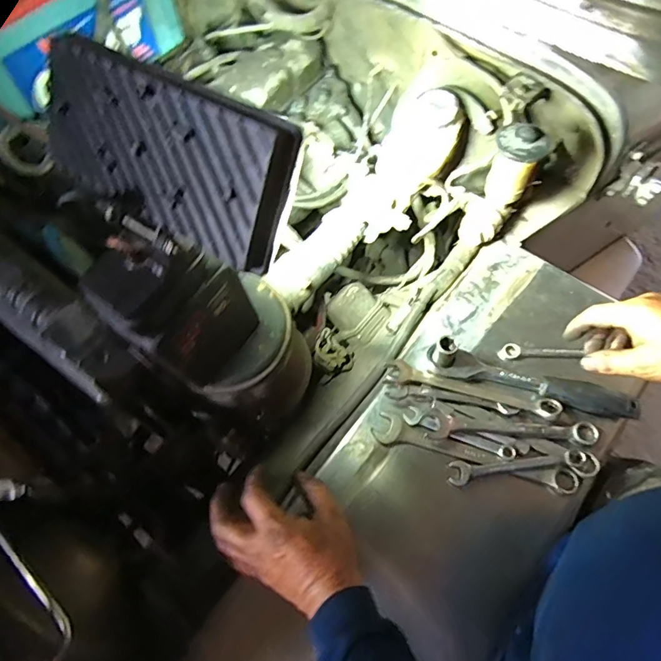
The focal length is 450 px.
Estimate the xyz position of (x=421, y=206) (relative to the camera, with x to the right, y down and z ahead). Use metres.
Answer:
(0.139, -0.189, 0.692)

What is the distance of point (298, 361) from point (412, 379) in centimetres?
17.2

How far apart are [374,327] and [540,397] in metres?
0.254

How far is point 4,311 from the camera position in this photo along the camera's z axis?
499mm

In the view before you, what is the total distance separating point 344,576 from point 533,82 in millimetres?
600

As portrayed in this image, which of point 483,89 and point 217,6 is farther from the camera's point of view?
point 217,6

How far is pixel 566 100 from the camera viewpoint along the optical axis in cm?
58.1

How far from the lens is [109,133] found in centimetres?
32.6

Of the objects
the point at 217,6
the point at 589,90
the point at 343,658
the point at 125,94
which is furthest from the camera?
the point at 217,6

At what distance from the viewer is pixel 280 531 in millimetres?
402

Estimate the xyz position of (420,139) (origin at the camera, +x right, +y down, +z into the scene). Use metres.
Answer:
(0.114, -0.241, 0.573)

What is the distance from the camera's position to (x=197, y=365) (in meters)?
0.466

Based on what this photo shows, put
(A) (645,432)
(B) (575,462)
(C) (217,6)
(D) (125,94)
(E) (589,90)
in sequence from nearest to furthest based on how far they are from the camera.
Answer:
1. (D) (125,94)
2. (B) (575,462)
3. (E) (589,90)
4. (C) (217,6)
5. (A) (645,432)

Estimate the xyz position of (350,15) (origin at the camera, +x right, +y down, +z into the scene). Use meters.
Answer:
(0.035, -0.541, 0.781)

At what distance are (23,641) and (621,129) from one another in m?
0.812

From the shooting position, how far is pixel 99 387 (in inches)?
17.56

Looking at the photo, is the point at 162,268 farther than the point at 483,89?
No

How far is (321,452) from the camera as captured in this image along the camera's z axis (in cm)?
53.9

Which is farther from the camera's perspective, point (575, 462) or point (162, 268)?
point (575, 462)

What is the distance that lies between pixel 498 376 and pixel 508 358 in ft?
0.122

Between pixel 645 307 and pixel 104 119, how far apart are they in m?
0.470

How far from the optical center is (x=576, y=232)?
3.722 ft

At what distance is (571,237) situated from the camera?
3.762 feet
